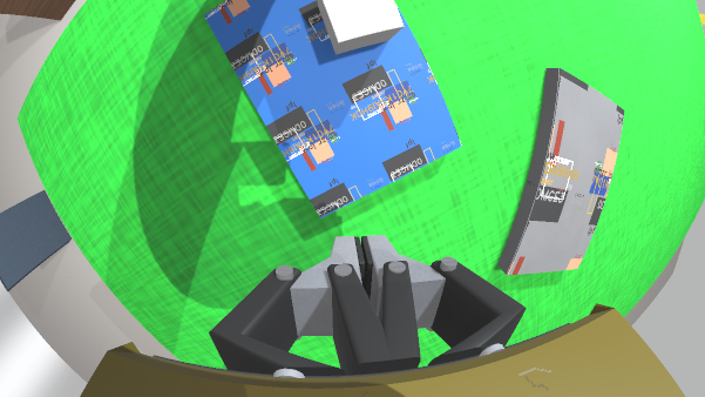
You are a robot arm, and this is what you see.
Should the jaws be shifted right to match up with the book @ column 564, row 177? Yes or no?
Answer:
Yes
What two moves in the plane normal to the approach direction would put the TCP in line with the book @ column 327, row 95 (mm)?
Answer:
Just 10mm to the left and 54mm up.
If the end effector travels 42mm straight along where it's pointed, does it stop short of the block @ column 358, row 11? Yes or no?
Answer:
Yes
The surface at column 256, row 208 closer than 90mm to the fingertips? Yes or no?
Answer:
No
